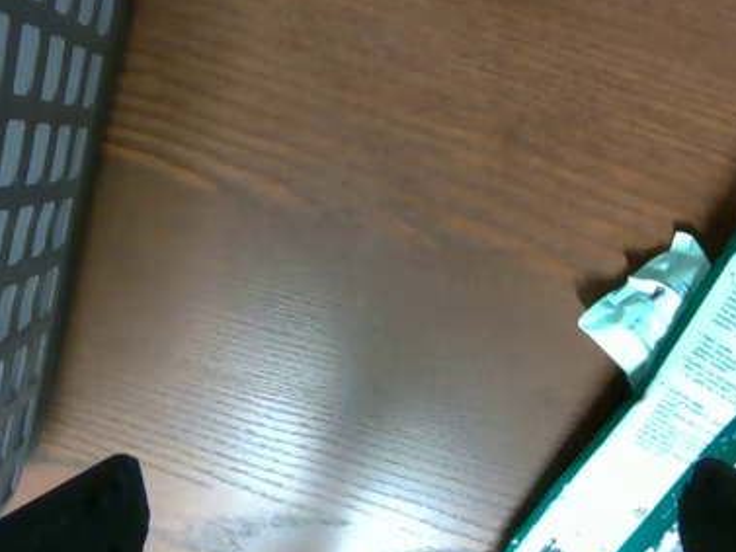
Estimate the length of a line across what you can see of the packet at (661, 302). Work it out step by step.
True size ≈ 7.7 cm
Edge pixels: (606, 352), (708, 261)
Size in the image = √((708 − 606)² + (352 − 261)²) = 137 px
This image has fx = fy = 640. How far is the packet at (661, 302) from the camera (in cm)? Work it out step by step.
Depth = focal length × true size ÷ size in the image = 640 × 7.7 ÷ 137 = 36.0 cm
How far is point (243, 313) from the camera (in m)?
0.379
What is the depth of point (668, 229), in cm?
37.6
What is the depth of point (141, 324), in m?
0.379
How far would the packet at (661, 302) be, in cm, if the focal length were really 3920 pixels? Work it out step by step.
Depth = focal length × true size ÷ size in the image = 3920 × 7.7 ÷ 137 = 220.3 cm
